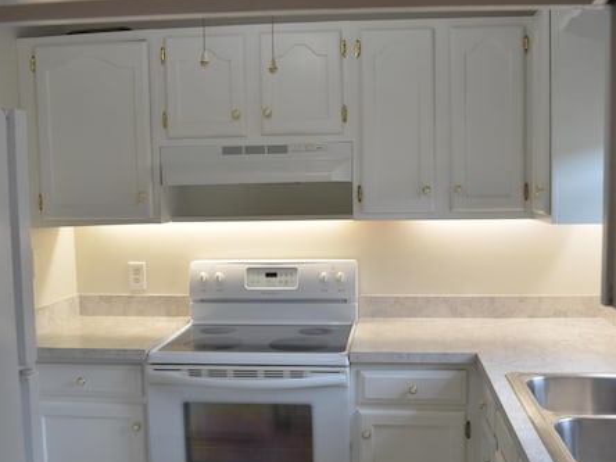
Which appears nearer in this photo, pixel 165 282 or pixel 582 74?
pixel 582 74

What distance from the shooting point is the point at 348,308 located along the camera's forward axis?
2.71 m

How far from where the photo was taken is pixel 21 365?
1.14 metres

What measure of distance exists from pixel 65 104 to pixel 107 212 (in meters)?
0.50

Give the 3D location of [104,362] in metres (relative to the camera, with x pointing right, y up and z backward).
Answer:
(-0.79, -0.52, -2.37)

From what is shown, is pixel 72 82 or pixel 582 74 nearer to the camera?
pixel 582 74

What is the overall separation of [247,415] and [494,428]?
0.92 metres

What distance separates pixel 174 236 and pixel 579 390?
1.88 m

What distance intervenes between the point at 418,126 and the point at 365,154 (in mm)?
240

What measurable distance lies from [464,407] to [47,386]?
1.63 meters

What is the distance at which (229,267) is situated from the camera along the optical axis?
276 cm

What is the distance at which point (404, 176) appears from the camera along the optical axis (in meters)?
2.46

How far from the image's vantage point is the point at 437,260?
2.76 meters

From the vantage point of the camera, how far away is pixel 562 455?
127cm

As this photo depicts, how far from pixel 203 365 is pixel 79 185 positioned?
0.99 metres

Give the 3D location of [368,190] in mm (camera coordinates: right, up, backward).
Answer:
(250, 165, -2479)

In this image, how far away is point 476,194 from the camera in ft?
7.98

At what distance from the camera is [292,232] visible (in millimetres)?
2809

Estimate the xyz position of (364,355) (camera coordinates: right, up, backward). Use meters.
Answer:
(0.21, -0.46, -2.21)

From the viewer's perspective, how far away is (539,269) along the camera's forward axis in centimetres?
269
